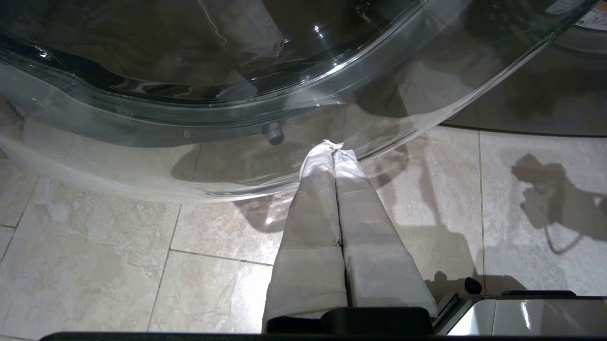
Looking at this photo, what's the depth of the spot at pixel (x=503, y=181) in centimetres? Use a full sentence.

The distance from the camera to the spot at pixel (x=503, y=181) comes out to 71.8 cm.

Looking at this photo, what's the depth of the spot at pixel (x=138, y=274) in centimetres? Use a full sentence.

The distance from the camera to the spot at pixel (x=138, y=274) comes out to 63.7 cm.

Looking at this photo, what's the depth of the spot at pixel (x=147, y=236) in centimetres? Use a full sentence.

The distance from the camera to the spot at pixel (x=147, y=236) comes out to 66.2 cm.

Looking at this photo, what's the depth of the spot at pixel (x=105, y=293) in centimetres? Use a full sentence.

The distance from the camera to the spot at pixel (x=105, y=293) comes out to 62.4 cm.

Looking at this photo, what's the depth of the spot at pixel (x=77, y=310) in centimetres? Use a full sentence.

The distance from the camera to the spot at pixel (x=77, y=310) comes out to 61.4 cm.

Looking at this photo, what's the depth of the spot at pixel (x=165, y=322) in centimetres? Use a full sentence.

The distance from the camera to the spot at pixel (x=165, y=322) comes out to 61.0 cm.

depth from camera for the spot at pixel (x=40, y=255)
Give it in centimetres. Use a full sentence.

The z-distance from the camera to the spot at pixel (x=40, y=255) is 64.6 cm.

